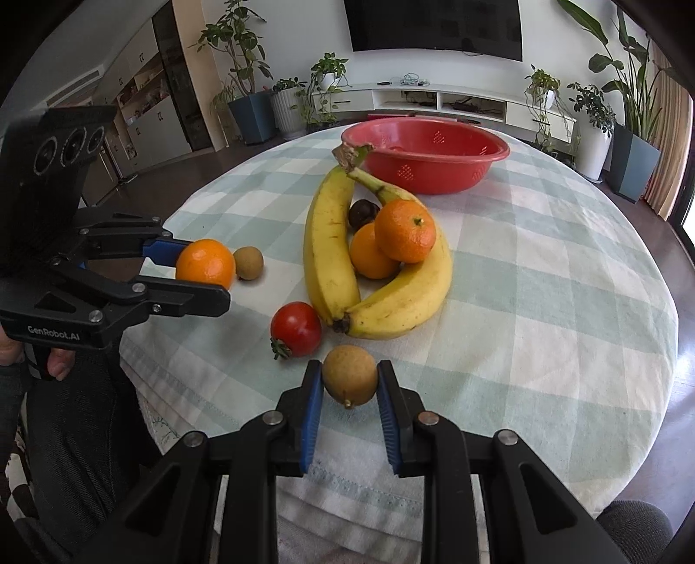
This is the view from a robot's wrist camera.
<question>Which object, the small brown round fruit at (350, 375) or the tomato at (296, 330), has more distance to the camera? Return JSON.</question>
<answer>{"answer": "tomato"}</answer>
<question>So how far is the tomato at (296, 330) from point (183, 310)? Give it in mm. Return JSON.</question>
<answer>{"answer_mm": 62}</answer>
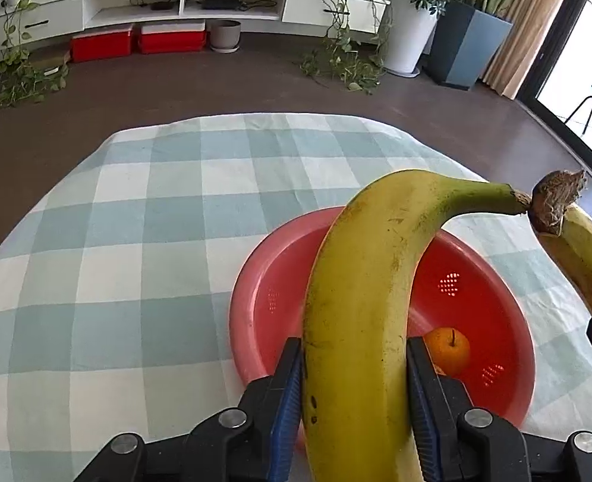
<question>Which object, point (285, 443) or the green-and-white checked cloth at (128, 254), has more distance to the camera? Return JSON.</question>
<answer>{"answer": "green-and-white checked cloth at (128, 254)"}</answer>
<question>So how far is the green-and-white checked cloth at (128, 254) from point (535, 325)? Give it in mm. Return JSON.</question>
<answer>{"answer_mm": 372}</answer>
